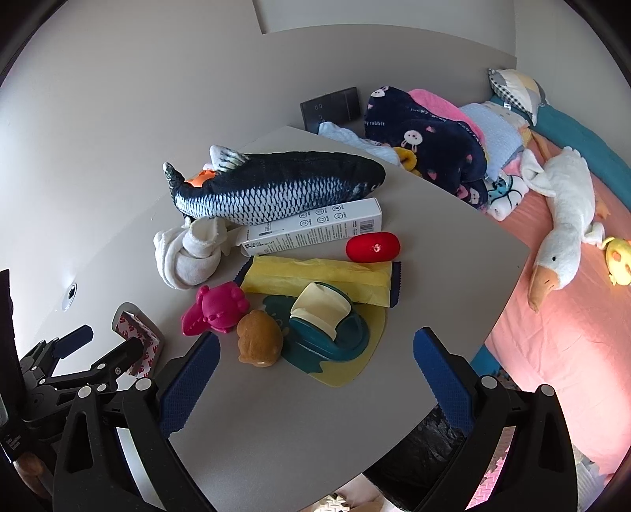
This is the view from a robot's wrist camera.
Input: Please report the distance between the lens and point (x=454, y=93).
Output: The depth of point (x=454, y=93) is 73.7 cm.
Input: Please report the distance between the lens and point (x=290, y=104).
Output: The depth of point (x=290, y=104) is 43.0 cm.
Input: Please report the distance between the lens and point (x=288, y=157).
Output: The depth of point (x=288, y=157) is 20.5 cm.
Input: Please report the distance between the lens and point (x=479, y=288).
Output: The depth of point (x=479, y=288) is 18.7 cm.
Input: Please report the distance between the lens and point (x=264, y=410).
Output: The depth of point (x=264, y=410) is 16.3 cm.
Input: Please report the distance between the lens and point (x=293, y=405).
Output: The depth of point (x=293, y=405) is 16.3 cm.
